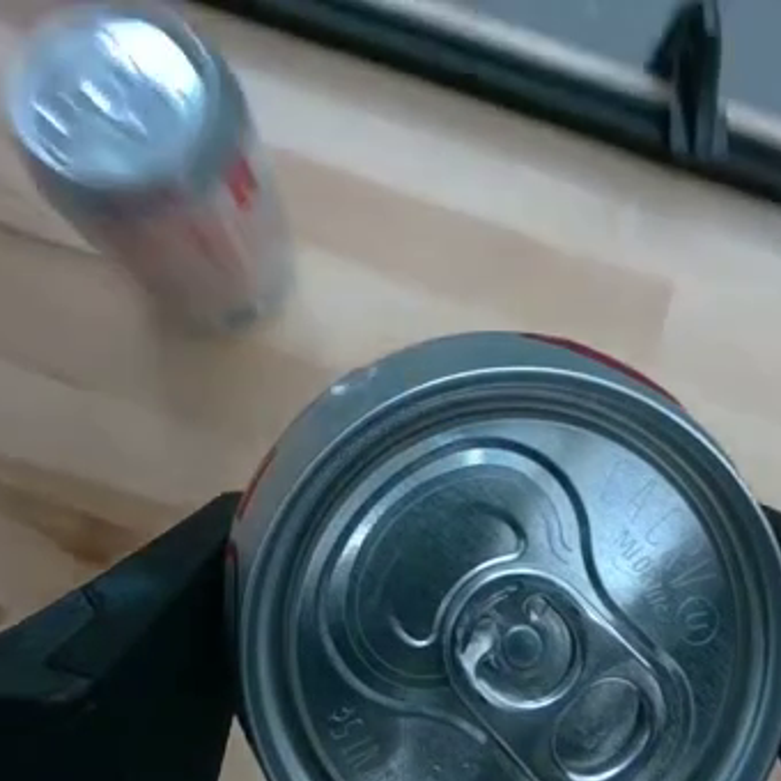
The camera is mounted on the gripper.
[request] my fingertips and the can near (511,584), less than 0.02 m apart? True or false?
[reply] False.
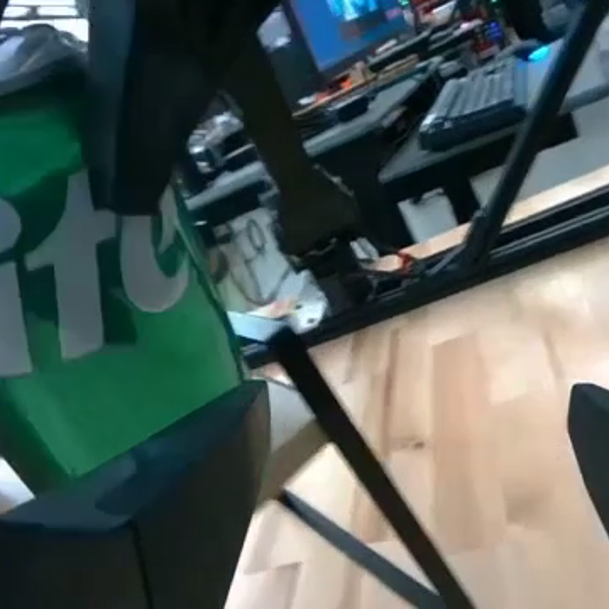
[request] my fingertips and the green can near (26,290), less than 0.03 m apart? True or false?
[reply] False.
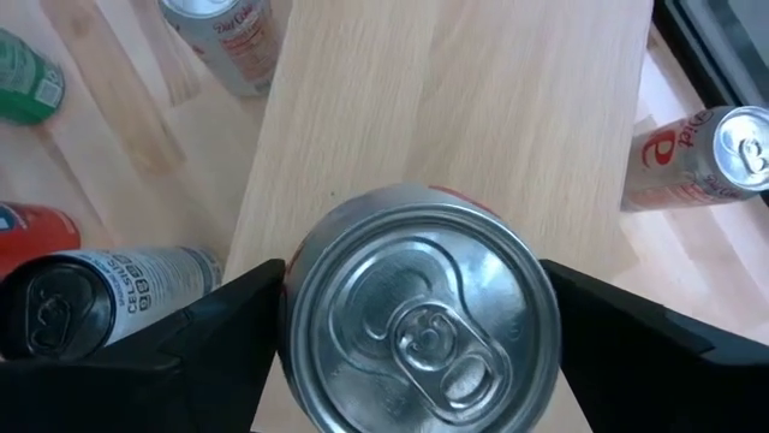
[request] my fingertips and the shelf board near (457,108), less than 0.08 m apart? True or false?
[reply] False.
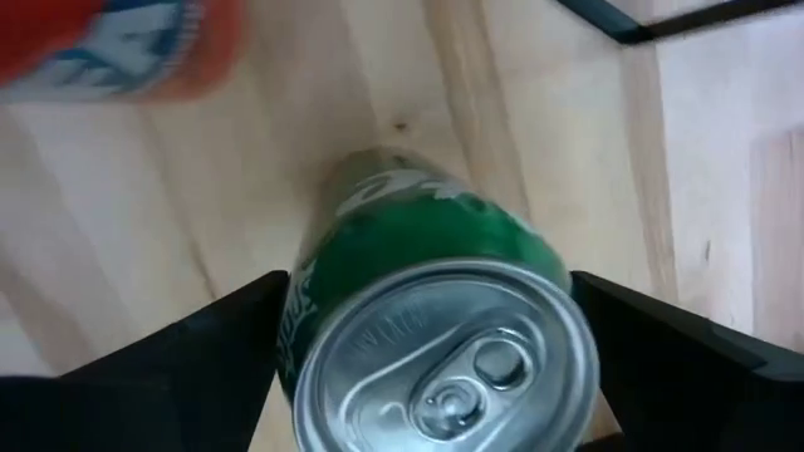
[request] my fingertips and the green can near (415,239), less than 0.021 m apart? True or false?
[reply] False.
